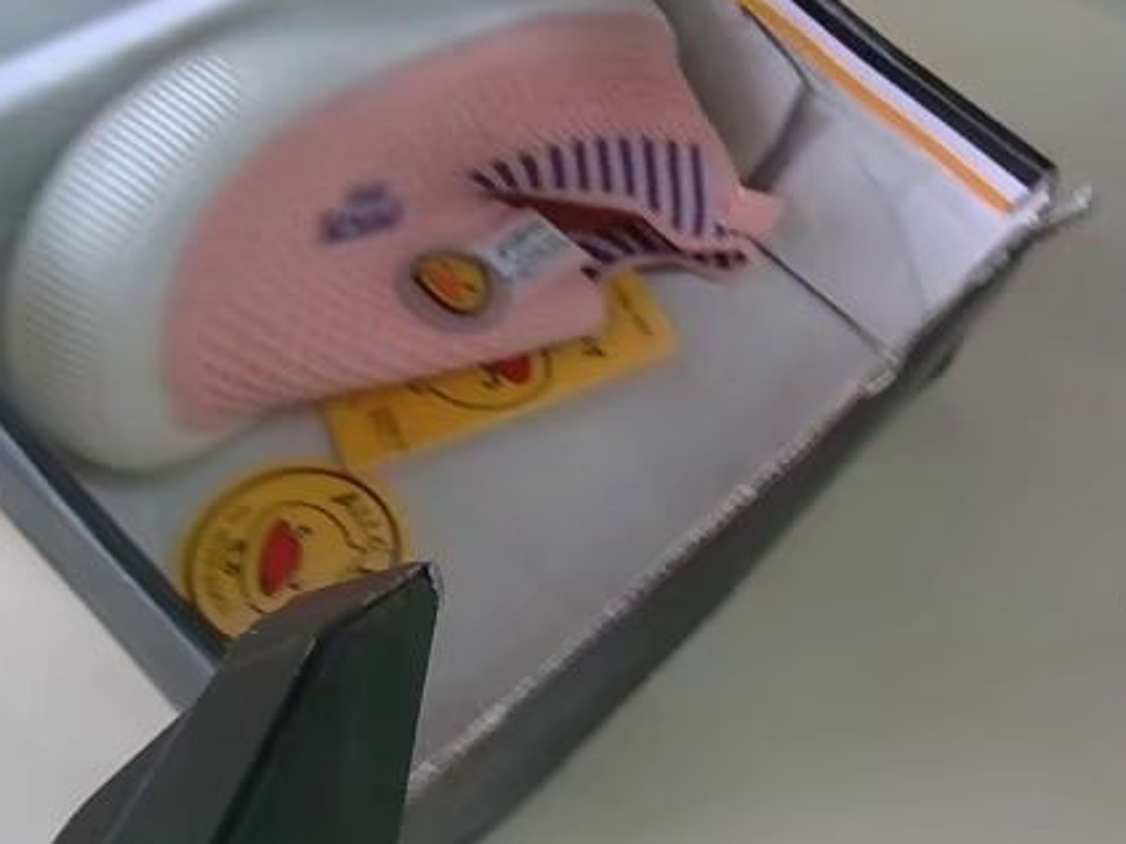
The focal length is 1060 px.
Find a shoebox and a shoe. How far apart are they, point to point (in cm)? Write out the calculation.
Shoebox: pixel (592, 488), depth ~ 22.0 cm
Shoe: pixel (379, 190), depth ~ 19.8 cm
Difference across the image ~ 6.7 cm
Depth difference = 22.0 - 19.8 = 2.2 cm
Total distance = sqrt(difference across the image**2 + depth difference**2) = sqrt(6.7**2 + 2.2**2) = 7.1 cm
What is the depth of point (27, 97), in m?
0.167
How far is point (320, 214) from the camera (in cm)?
19.1
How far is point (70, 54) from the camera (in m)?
0.171
